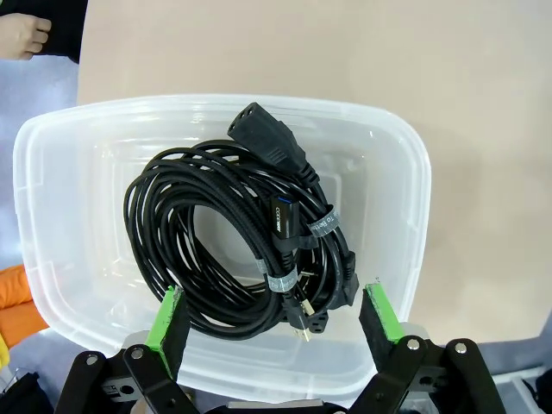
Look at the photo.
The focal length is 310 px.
Relative to point (196, 286), how far back does point (99, 43) sit? Reply in plain English.
Close to 43 mm.

Relative to point (430, 350), how far back does point (64, 80) sit? Reply in plain English.
Close to 1168 mm.

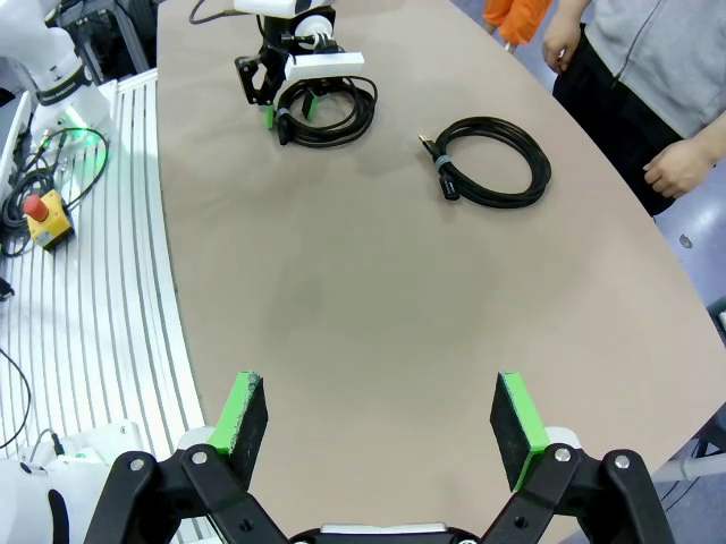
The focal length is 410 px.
Relative to point (655, 388), how far back does point (175, 147) sit? Reply in plain English.
Close to 140 mm.

Relative to point (76, 409), how far back does point (690, 194) sit? Reply in plain English.
Close to 1155 mm.

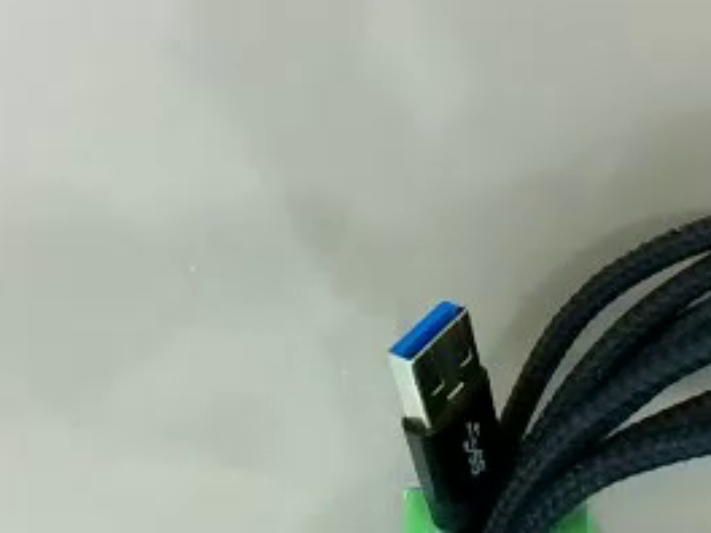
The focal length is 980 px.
Relative to point (650, 270), how far back does point (389, 434) sit? Reply in plain English.
Close to 39 mm.

